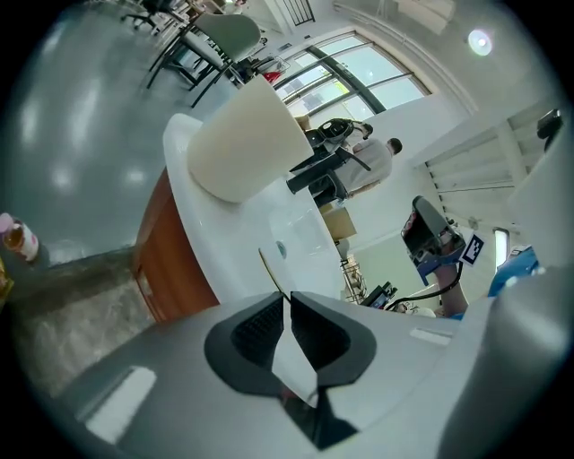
What's the depth to pixel (222, 282)?
Roughly 0.3 feet.

depth of pixel (359, 108)
Roughly 7.9 feet.

Give me the depth of pixel (351, 256).
Roughly 8.8 feet.

I want to know how far pixel (363, 253) is from the camera.
Roughly 8.6 feet.

Tell me how far into the scene pixel (395, 133) sits, measured from the camera.
Roughly 6.5 feet.

